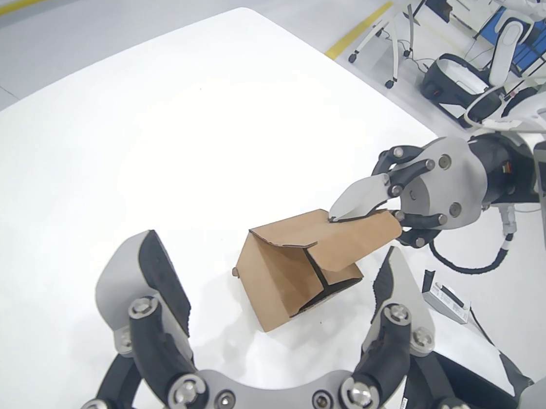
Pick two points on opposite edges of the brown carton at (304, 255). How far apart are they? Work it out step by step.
Physical size ≈ 14.1 cm
Edge pixels: (244, 289), (385, 210)
Size in pixels = sqrt((385 - 244)^2 + (289 - 210)^2) = 162 px
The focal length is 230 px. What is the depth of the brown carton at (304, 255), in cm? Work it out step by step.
Distance = focal length * physical size / size in pixels = 230 * 14.1 / 162 = 20.0 cm
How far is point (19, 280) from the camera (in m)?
0.194
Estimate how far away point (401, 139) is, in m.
0.492
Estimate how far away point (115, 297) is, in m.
0.073
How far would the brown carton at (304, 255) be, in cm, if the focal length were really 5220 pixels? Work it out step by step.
Distance = focal length * physical size / size in pixels = 5220 * 14.1 / 162 = 454.3 cm
